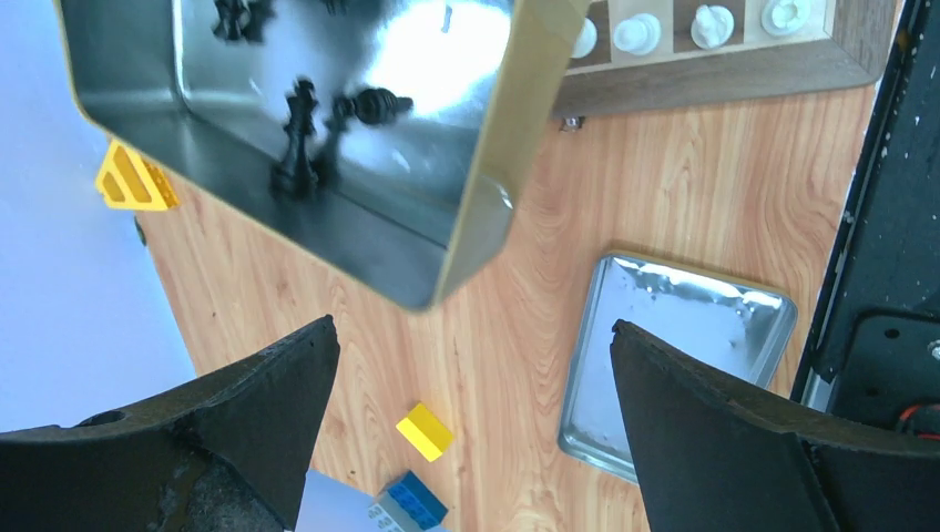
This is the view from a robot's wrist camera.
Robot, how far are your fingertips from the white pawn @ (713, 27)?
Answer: 0.186 meters
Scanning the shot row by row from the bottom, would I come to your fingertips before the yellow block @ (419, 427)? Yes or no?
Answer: no
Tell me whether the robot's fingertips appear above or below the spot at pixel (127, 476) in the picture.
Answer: above
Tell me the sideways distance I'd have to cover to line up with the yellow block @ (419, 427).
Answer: left 0.056 meters
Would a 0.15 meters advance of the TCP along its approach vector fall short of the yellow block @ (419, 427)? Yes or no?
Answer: no
